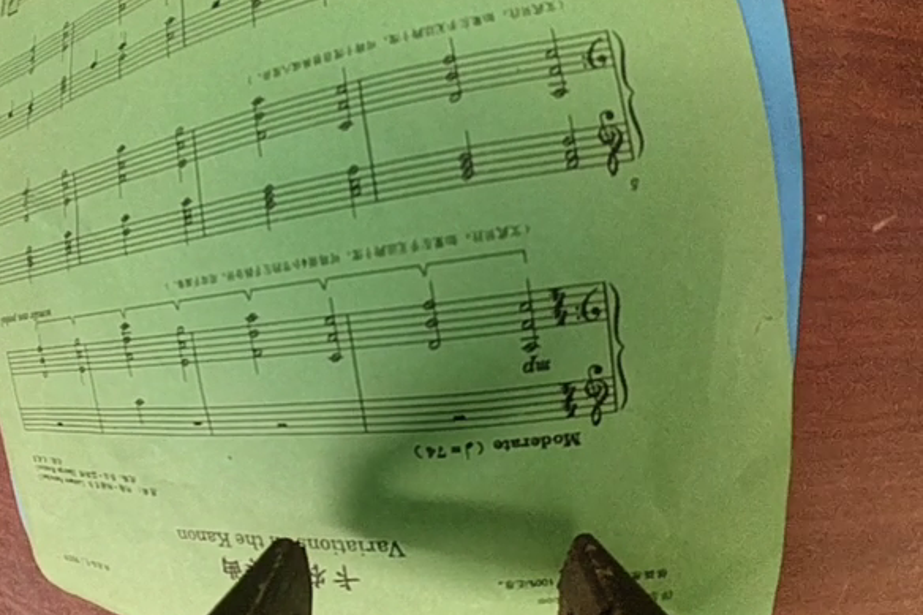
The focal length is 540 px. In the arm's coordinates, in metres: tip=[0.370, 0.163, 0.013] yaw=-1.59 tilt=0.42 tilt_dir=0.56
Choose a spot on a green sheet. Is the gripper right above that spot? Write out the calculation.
Green sheet: at (388, 139)
Where the gripper would land: (440, 549)
Gap right in the image ≈ -0.009 m
Gap up in the image ≈ 0.079 m
Image right, in the arm's axes = (cos(yaw), sin(yaw)) = (cos(-1.59), sin(-1.59)) = (-0.019, -1.000)
Image up, in the arm's axes = (-sin(yaw), cos(yaw)) = (1.000, -0.019)
Move = gap right × image right + gap up × image up = -0.009 × (-0.019, -1.000) + 0.079 × (1.000, -0.019) = (0.079, 0.007) m
Target = tip + move = (0.370, 0.163) + (0.079, 0.007) = (0.449, 0.170) m
Distance to move = √(0.079² + 0.007²) = 0.079 m
Lined up (within 0.02 m)? 0.079 ≥ 0.02, so no
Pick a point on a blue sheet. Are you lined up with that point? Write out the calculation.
Blue sheet: at (761, 60)
Where the gripper would land: (440, 549)
Gap right in the image ≈ 0.060 m
Gap up in the image ≈ 0.092 m
Image right, in the arm's axes = (cos(yaw), sin(yaw)) = (cos(-1.59), sin(-1.59)) = (-0.019, -1.000)
Image up, in the arm's axes = (-sin(yaw), cos(yaw)) = (1.000, -0.019)
Move = gap right × image right + gap up × image up = 0.060 × (-0.019, -1.000) + 0.092 × (1.000, -0.019) = (0.091, -0.062) m
Target = tip + move = (0.370, 0.163) + (0.091, -0.062) = (0.461, 0.101) m
Distance to move = √(0.091² + (-0.062)²) = 0.110 m
Lined up (within 0.02 m)? 0.110 ≥ 0.02, so no
